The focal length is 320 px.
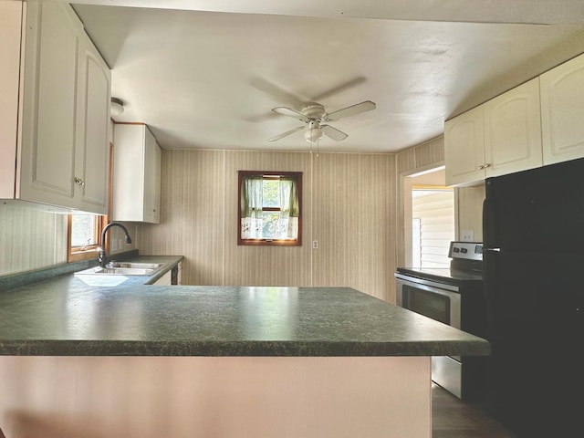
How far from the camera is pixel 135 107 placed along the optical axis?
259 centimetres

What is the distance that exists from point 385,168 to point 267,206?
162cm

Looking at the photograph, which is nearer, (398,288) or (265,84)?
(265,84)

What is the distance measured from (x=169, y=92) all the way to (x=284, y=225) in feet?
7.04

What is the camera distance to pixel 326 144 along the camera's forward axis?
372 cm

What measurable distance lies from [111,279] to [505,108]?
2.87m

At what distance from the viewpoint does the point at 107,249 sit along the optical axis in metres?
2.88

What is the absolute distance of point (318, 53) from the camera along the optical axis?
1770 millimetres

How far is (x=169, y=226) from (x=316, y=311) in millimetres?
3119

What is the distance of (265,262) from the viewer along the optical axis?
3.97 meters

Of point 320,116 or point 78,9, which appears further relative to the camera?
point 320,116

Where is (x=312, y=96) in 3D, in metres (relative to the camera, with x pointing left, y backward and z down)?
(-0.15, -2.35, -0.90)

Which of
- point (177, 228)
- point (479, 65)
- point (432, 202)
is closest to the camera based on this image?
point (479, 65)

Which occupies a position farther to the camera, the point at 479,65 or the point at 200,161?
the point at 200,161

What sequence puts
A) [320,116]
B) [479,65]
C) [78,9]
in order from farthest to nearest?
[320,116], [479,65], [78,9]

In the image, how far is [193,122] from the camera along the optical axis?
2959mm

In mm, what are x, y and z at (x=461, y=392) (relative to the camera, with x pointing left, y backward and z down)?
(-1247, -2359, 1280)

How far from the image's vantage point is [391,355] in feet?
2.76

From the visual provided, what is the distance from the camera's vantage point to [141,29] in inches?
61.6

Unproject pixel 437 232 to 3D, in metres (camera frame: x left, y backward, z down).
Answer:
(-2.28, -5.01, 0.21)

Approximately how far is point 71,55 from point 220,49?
693 millimetres

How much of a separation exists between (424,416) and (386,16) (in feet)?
4.42

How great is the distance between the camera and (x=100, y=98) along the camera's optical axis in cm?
176
